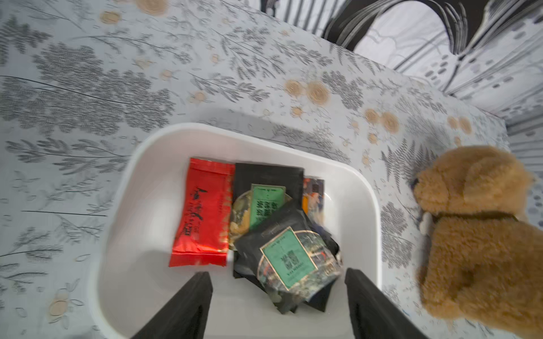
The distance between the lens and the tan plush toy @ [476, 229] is 25.1 cm.
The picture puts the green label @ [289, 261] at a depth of 19.7 cm.
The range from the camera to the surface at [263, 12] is 31.4 cm.
